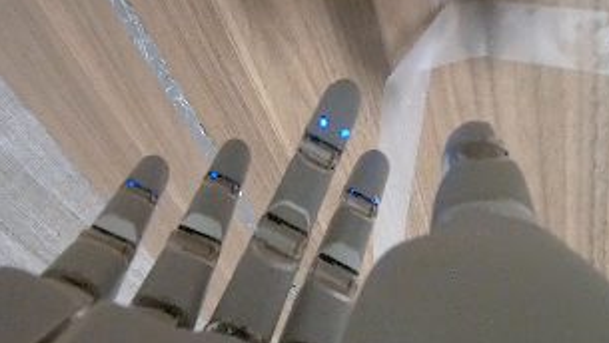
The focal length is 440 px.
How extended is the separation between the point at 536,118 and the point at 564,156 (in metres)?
0.019

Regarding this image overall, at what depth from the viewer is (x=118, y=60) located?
1.005 ft

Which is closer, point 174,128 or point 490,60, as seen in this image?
point 490,60

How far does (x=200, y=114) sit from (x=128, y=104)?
8.0 centimetres

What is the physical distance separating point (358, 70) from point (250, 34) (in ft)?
0.193

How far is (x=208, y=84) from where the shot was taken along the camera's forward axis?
26.9 cm

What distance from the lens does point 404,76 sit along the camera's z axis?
0.188m

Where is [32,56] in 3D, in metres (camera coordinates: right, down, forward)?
(-0.225, -0.086, 0.375)

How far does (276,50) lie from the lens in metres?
0.222

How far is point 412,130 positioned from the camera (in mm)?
208

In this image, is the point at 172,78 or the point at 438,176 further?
the point at 172,78

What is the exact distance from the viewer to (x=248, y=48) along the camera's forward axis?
23.2 centimetres

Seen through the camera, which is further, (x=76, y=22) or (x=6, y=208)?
(x=6, y=208)

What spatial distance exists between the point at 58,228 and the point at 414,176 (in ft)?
1.403

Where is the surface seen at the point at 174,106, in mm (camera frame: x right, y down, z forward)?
(-89, -39, 306)

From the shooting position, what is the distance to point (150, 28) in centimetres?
26.6

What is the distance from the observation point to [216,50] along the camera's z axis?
246 mm
